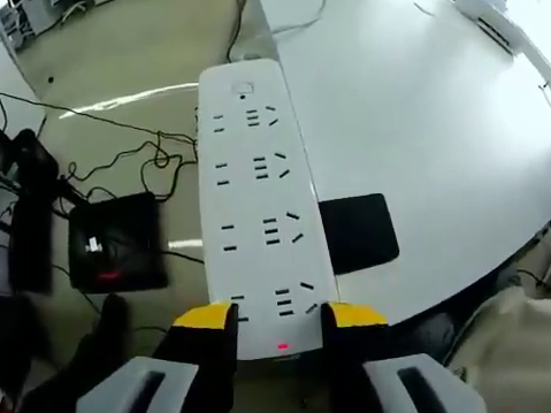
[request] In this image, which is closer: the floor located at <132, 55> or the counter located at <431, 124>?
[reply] The counter.
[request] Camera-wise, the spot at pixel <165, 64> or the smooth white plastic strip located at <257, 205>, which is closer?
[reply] The smooth white plastic strip located at <257, 205>.
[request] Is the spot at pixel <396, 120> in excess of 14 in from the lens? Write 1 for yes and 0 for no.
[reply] 0
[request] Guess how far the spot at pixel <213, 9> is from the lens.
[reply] 60.0 in.
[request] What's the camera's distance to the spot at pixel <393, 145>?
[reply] 7.5 in.
